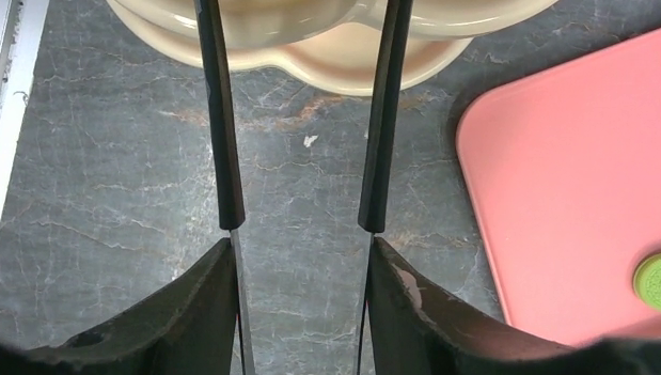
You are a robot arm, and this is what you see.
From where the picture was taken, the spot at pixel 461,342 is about seven centimetres away.
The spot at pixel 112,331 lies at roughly eight centimetres from the camera.
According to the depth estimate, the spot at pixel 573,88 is thirty-one centimetres from the camera.
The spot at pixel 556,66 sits thirty centimetres from the camera.
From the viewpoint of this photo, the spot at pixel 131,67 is twenty-nine centimetres away.
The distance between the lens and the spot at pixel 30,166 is thirty centimetres.
